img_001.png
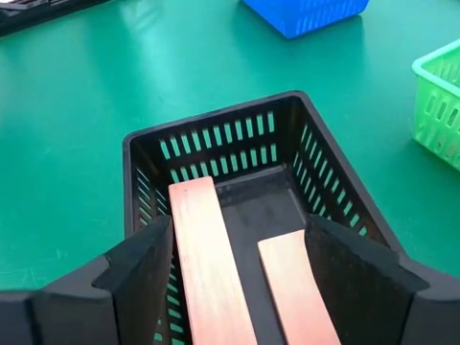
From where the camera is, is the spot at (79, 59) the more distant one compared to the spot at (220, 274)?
Yes
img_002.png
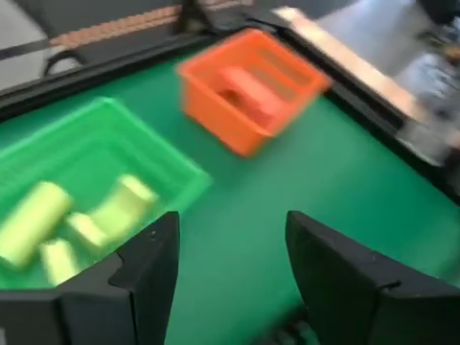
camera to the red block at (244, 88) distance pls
35.9cm
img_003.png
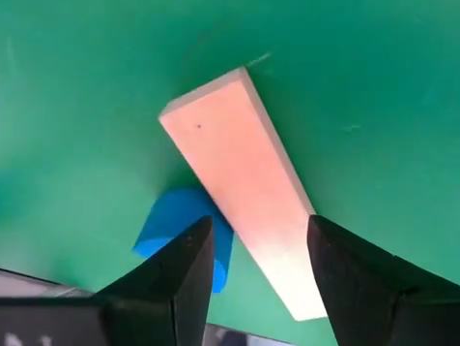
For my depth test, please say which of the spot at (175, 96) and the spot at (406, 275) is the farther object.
The spot at (175, 96)
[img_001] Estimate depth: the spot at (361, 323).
7.5cm
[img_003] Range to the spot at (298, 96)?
10.7cm
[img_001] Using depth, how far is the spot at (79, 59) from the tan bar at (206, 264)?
29.5cm
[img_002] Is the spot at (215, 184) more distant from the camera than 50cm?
No
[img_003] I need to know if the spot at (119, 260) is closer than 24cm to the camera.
Yes
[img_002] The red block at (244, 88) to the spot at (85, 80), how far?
17.3cm
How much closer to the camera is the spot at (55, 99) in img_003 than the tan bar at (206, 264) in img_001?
4.4cm
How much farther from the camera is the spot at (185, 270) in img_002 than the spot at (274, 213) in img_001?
5.4cm
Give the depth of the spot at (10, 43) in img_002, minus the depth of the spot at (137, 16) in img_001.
107.8cm
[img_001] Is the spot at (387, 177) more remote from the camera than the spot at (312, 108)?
Yes
